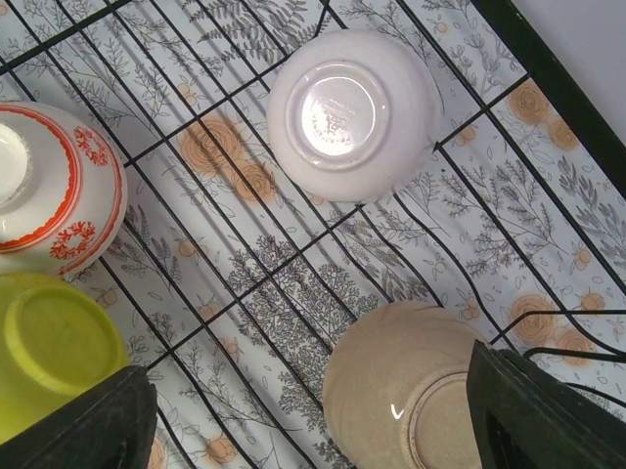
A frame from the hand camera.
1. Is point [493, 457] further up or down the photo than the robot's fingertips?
down
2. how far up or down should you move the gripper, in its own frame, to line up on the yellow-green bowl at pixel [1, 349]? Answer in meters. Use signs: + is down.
0.04
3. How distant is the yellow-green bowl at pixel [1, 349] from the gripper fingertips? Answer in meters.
0.15
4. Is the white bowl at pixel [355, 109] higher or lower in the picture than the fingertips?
higher
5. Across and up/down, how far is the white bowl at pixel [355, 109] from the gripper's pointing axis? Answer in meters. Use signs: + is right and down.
(0.02, -0.04)
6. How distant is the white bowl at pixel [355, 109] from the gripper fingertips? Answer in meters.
0.17
